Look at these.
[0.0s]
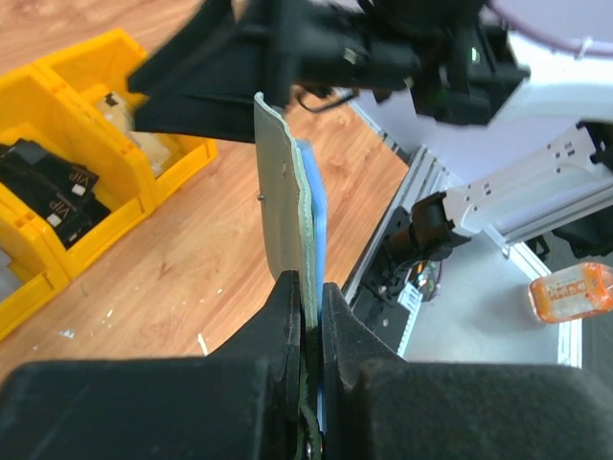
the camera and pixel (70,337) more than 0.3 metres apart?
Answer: yes
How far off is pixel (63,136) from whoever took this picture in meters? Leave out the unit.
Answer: 0.449
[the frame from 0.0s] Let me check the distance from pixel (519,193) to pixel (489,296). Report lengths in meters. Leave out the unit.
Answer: 0.359
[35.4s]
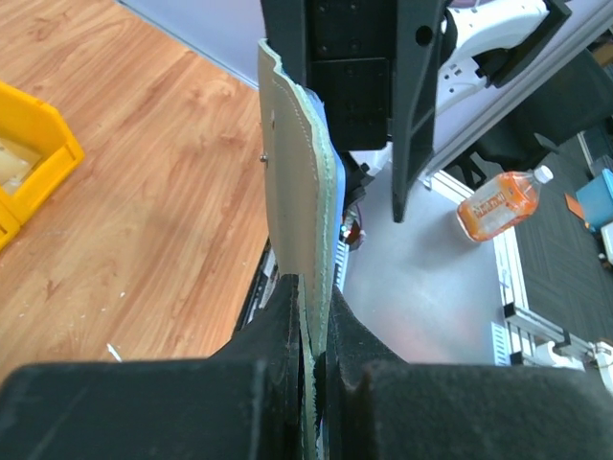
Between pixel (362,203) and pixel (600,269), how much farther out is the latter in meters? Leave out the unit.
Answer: 2.442
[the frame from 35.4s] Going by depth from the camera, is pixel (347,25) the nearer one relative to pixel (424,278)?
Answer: yes
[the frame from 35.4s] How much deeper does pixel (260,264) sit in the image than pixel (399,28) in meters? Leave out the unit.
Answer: 0.418
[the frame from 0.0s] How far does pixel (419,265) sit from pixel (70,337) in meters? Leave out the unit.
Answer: 0.537
